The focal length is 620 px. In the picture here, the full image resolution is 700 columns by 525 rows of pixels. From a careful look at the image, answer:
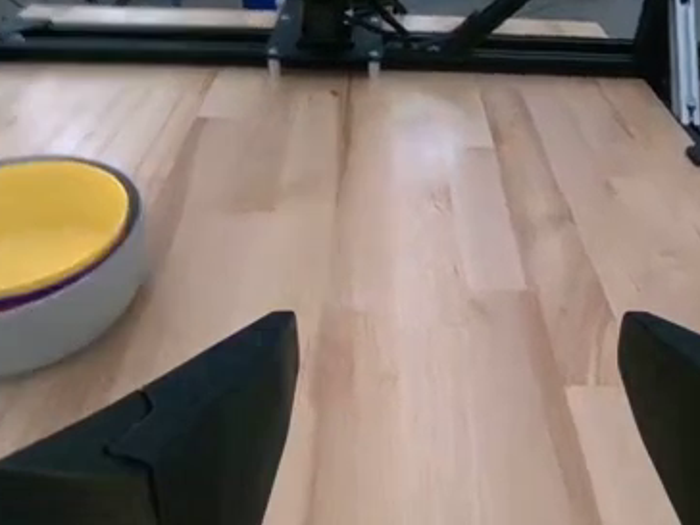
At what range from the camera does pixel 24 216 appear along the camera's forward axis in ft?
1.41

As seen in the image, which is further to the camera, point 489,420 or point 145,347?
point 145,347

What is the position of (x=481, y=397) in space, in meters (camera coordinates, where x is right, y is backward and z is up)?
(0.078, -0.362, -0.078)

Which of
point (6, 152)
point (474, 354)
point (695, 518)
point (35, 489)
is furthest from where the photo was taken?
point (6, 152)

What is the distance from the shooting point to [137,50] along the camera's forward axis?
0.75 m

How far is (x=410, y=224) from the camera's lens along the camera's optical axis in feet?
1.64

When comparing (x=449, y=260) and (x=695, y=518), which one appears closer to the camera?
(x=695, y=518)

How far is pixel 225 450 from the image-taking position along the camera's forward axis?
0.255 ft

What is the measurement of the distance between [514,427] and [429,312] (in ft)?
0.33

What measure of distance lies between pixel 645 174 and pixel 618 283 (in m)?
0.17

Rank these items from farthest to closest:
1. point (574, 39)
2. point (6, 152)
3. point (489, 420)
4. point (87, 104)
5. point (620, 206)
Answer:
point (574, 39) → point (87, 104) → point (6, 152) → point (620, 206) → point (489, 420)

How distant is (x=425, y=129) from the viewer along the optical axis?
625mm

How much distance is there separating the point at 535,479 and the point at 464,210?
0.817 ft

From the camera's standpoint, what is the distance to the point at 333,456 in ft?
1.10

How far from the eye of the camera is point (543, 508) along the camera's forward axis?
1.013ft

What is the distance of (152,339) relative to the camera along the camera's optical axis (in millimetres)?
403

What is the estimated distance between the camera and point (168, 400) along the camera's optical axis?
7.5cm

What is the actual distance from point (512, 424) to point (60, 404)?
253 mm

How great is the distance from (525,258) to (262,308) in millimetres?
197

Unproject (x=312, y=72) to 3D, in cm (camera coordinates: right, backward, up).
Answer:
(-4.3, -73.3, 22.4)

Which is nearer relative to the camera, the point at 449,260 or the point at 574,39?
the point at 449,260

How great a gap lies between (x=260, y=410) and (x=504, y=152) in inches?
21.20

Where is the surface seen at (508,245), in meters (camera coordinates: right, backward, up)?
(0.124, -0.475, 0.014)
